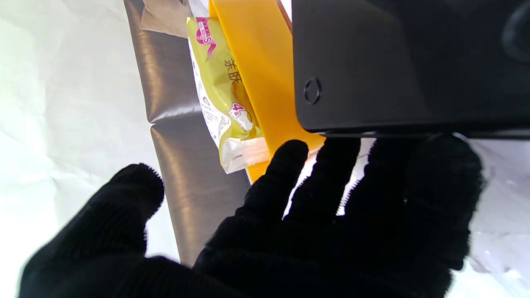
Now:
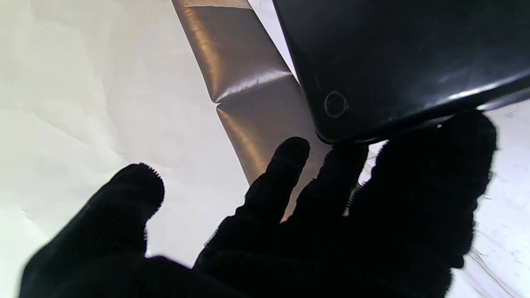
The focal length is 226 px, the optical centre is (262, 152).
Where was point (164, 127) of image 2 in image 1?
[98, 138]
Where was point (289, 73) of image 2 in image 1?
hidden
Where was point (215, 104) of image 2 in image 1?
[150, 124]
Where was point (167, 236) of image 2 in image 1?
hidden
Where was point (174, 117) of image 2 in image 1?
[110, 130]
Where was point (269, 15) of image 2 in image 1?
hidden
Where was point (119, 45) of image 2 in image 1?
[68, 55]
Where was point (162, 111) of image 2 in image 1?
[99, 124]
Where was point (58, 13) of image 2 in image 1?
[10, 14]
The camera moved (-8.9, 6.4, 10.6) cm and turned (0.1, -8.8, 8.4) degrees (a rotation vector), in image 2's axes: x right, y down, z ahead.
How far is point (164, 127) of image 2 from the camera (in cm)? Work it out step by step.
In image 1: (98, 138)
Lens distortion: small
With the camera's turn undone = (98, 138) rotated by (-0.1, 8.8, -8.4) degrees = (146, 159)
Disparity in y = 159 − 127 = 32 px
Pixels from centre = 159 − 152 = 7 px
Depth = (focal length × move down − pixels from centre × move ahead) / disparity = (226 × 6.4 − 7 × 10.6) / 32 = (1446.4 − 74.2) / 32 = 1372.2 / 32 = 42.9 cm
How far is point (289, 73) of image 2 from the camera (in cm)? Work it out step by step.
In image 1: hidden, so can't triangulate
Estimated depth ≈ 49.4 cm
